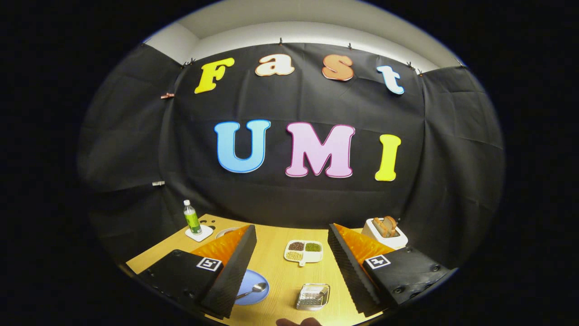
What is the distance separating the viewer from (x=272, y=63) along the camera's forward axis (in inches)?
27.27

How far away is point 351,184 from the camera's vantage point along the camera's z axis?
2.579ft

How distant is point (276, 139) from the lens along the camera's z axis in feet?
2.501

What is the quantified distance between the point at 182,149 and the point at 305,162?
2.640ft

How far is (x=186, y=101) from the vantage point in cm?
71.8

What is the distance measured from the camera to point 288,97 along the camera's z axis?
0.727m

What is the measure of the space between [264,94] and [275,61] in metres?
0.299

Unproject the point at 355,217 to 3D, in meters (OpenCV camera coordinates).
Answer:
(0.381, 0.339, 0.813)

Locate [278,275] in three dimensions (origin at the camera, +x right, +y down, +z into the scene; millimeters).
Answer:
(-52, 428, 387)

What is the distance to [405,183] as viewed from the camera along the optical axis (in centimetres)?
77.8

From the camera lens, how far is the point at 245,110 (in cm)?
73.8

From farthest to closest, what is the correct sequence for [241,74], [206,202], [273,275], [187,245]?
[206,202], [241,74], [187,245], [273,275]

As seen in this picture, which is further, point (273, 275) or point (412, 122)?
point (412, 122)

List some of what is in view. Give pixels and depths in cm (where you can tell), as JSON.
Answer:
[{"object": "blue plate", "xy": [253, 286]}, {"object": "green bottle", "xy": [192, 218], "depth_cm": 54.1}, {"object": "wire cutlery holder", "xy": [313, 296]}, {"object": "wooden table", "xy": [280, 276], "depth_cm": 38.3}, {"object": "white toaster", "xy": [395, 242], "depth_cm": 33.5}]

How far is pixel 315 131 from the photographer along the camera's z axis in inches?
29.61

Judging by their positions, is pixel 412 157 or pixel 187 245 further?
pixel 412 157

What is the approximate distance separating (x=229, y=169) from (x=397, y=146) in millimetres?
1024

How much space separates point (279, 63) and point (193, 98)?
618 mm
